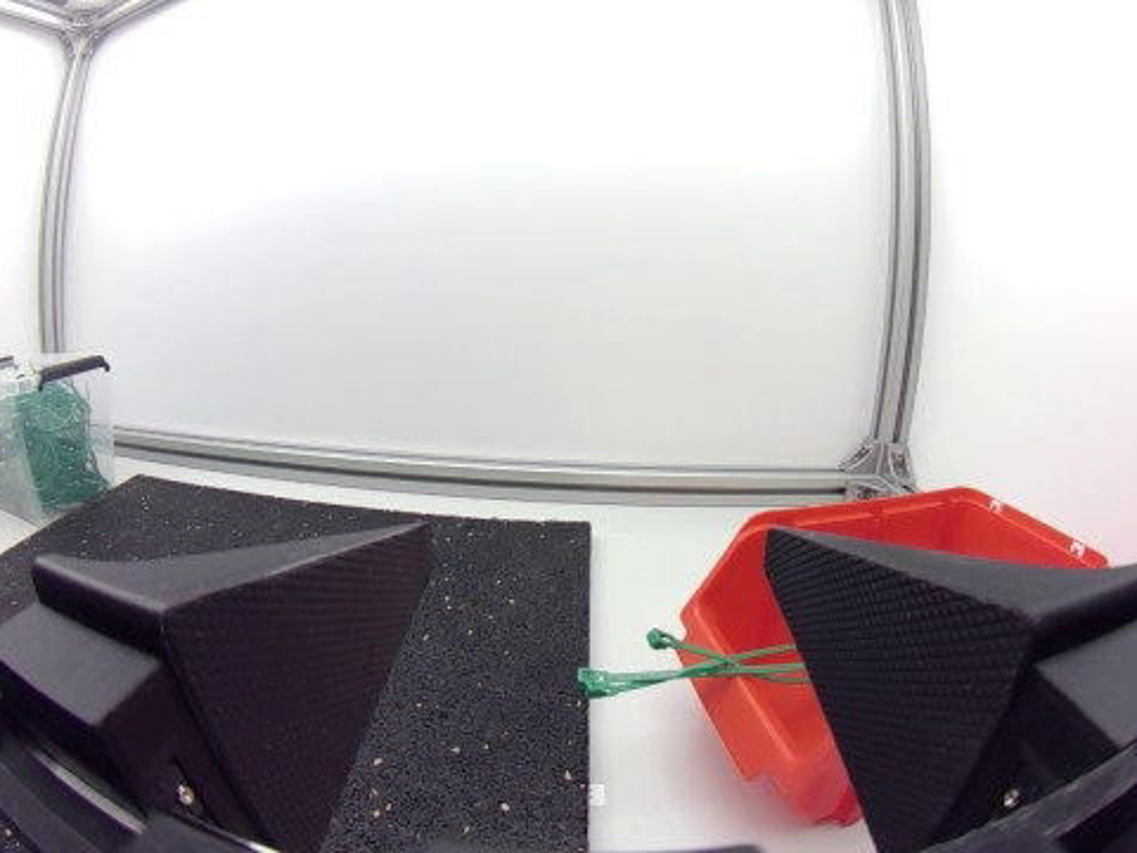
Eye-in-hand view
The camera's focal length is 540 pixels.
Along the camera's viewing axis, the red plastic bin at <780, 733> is 7.6 in out.
